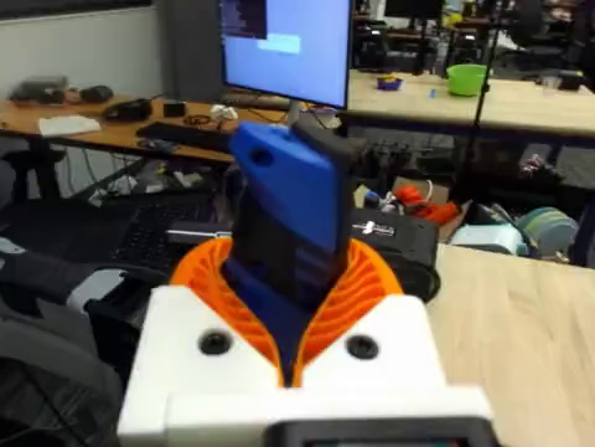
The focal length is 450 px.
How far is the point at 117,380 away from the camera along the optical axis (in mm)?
389

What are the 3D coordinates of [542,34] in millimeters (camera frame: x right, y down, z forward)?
(2916, -2263, 5537)

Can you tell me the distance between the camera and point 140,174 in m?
3.039

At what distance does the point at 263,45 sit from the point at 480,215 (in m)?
0.920

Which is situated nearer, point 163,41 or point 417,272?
point 417,272

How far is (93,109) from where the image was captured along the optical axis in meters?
1.890

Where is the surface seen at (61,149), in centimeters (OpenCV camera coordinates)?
(-101.7, -31.8, 189.4)

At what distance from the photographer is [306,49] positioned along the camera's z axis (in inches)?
55.66

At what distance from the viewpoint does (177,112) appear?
1842 mm

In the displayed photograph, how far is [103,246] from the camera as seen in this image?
82.5 centimetres

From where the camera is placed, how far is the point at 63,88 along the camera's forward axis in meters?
2.072

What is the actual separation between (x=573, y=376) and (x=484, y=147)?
2065 millimetres

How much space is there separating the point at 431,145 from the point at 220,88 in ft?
5.003

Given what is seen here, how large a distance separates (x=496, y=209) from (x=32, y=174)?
190.7 centimetres

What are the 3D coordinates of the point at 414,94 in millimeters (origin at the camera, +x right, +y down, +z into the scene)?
(604, -666, 2375)

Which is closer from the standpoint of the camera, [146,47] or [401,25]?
[146,47]

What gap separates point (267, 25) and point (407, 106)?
37.09 inches

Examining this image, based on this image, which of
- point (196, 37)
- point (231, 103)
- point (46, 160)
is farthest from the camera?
point (196, 37)

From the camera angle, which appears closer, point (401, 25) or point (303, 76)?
point (303, 76)

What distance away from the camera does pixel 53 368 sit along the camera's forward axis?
0.418 m

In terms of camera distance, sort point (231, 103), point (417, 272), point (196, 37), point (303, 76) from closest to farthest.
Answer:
1. point (417, 272)
2. point (303, 76)
3. point (231, 103)
4. point (196, 37)

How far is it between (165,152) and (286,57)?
0.508 metres

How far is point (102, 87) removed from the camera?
1996 millimetres
